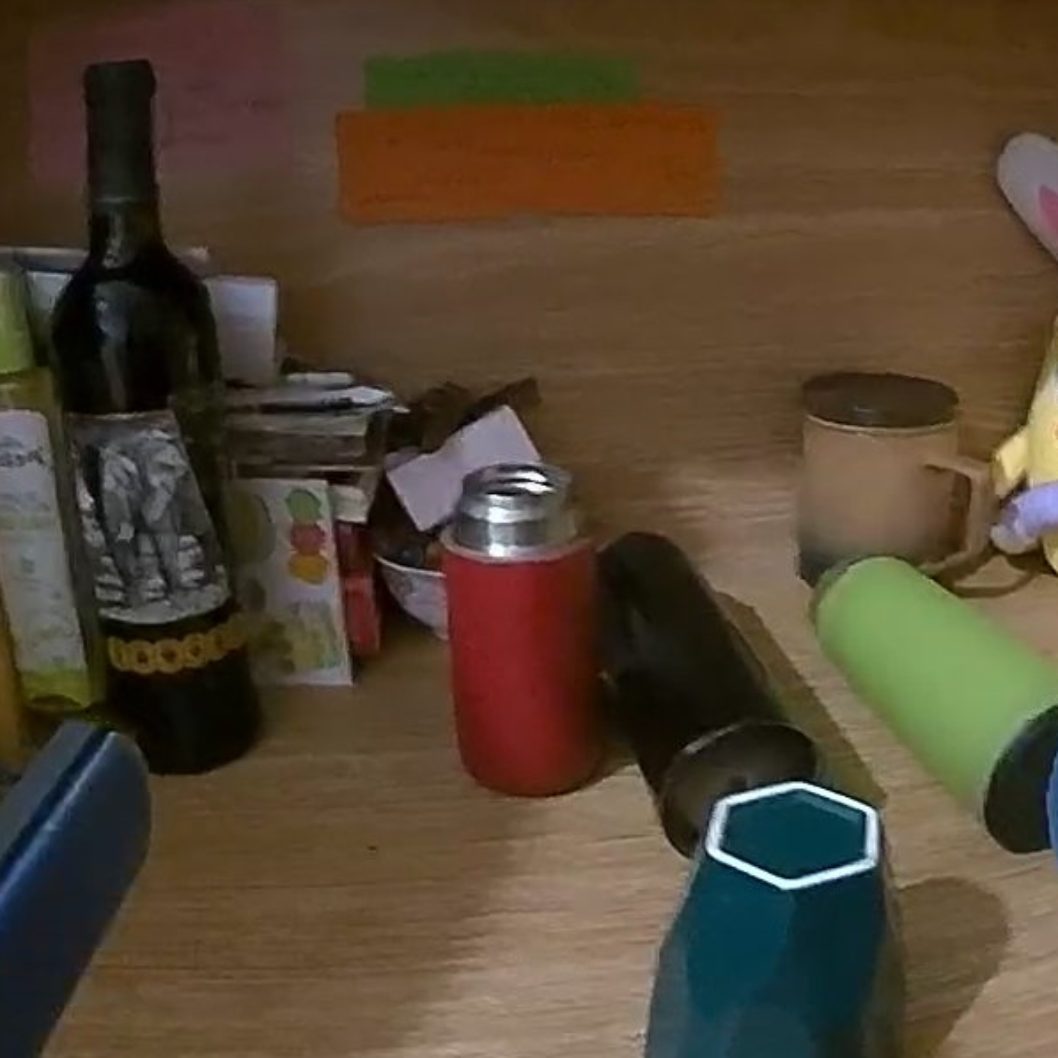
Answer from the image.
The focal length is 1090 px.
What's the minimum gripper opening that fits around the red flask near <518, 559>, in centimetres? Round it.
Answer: about 6 cm
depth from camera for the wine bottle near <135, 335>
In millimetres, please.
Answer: about 390 mm
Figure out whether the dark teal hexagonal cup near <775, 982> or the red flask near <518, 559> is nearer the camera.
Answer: the dark teal hexagonal cup
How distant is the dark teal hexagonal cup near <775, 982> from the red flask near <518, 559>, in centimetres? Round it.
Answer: about 20 cm
